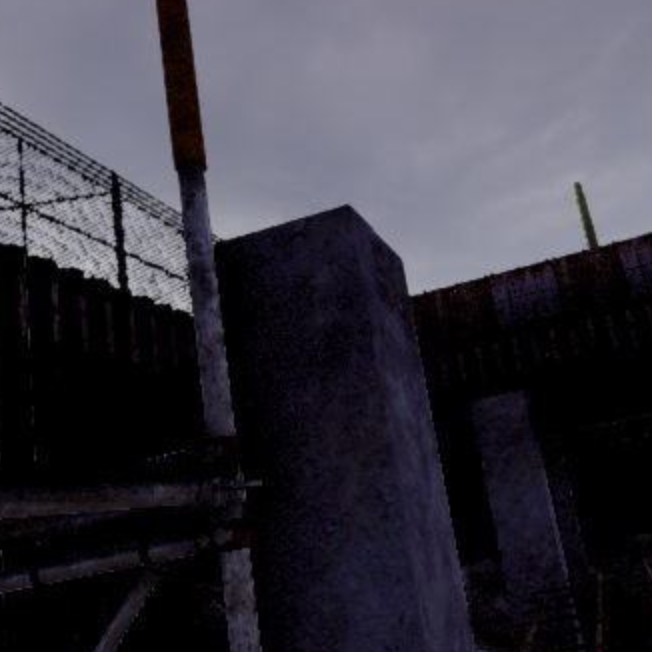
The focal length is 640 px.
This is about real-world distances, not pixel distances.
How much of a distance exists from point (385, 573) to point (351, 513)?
0.21 m

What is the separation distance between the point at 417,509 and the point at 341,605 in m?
0.37

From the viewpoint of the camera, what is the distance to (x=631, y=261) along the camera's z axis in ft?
58.3

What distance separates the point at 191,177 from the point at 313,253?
437mm

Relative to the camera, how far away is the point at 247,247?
2318 millimetres

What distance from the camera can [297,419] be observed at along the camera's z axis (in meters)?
2.10

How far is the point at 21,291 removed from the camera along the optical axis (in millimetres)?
9050

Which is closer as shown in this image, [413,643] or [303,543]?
[413,643]

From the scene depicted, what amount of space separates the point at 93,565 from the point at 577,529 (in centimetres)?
1040

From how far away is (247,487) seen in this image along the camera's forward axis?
1744mm

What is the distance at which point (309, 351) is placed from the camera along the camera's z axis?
2136 mm

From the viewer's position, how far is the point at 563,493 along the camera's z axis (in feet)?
35.2

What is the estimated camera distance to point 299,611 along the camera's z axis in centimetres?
196

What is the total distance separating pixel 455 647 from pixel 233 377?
116cm

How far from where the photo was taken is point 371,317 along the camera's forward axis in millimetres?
2096

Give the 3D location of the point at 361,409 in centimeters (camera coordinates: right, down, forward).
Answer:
(12, 27, 202)

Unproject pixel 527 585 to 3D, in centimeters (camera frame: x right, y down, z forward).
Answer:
(206, 267, 617)

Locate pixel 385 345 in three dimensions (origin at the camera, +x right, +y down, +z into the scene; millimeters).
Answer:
(209, 69, 2165)

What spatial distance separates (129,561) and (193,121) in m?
1.29
